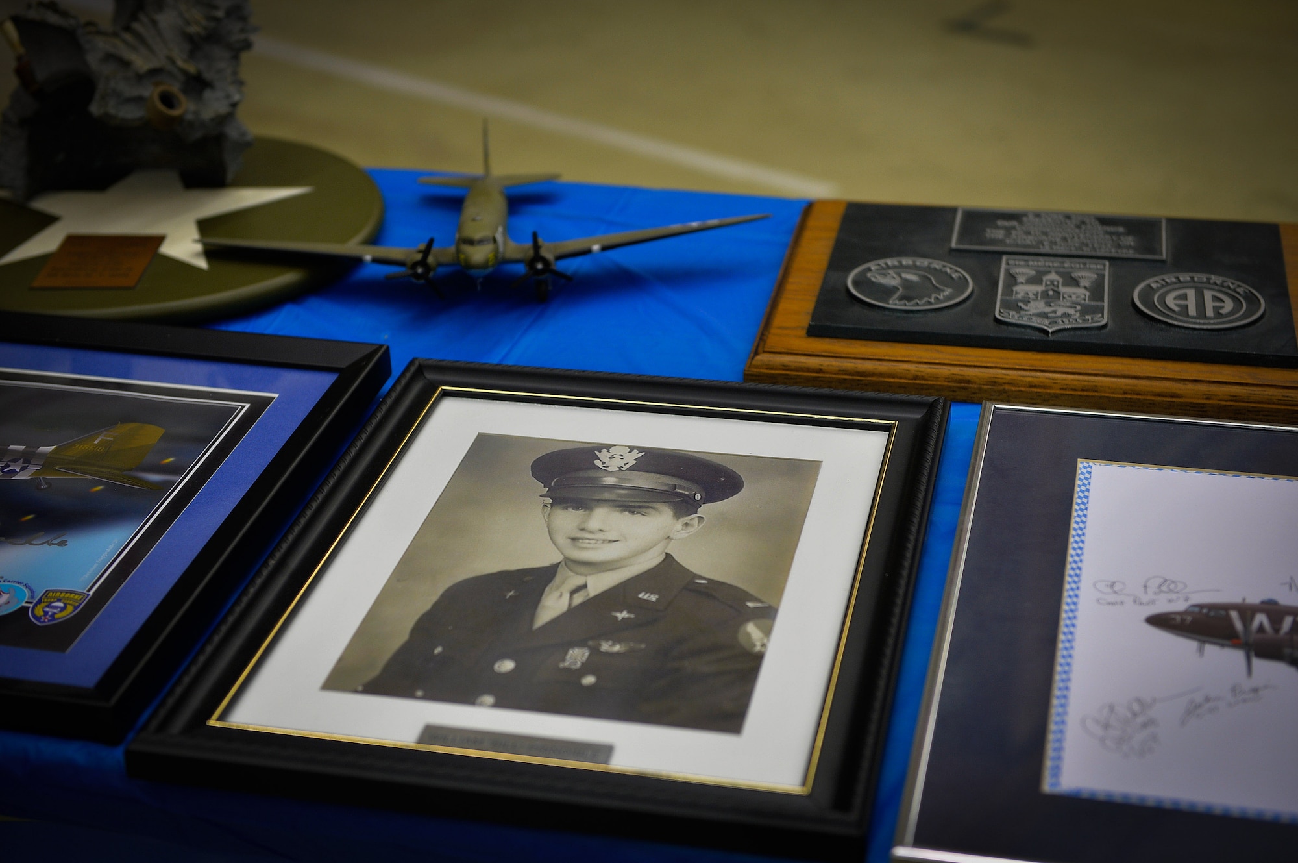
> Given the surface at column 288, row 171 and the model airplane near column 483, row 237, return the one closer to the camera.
The model airplane near column 483, row 237
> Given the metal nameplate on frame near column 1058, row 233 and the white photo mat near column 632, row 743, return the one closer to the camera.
The white photo mat
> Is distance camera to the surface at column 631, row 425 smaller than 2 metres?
Yes
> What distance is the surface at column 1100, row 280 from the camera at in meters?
1.052 metres
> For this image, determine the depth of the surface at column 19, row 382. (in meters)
1.015 metres
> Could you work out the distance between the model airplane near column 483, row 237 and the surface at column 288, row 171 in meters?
0.252 metres
